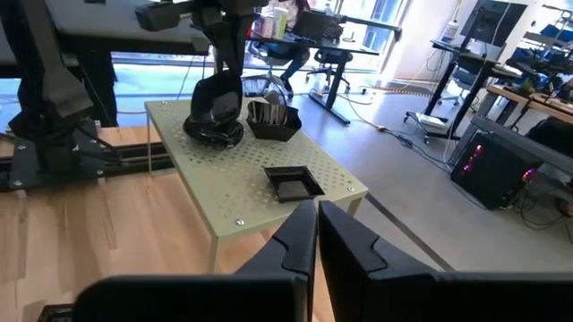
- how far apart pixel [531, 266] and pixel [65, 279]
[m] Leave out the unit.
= 2.60
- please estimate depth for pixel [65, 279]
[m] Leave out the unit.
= 0.36
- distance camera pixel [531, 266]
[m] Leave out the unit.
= 1.99
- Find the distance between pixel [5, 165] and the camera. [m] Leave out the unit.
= 0.47
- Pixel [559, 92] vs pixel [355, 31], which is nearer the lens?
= pixel [559, 92]
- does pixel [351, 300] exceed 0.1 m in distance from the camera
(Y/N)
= N
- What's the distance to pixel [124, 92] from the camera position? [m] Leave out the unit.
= 2.53
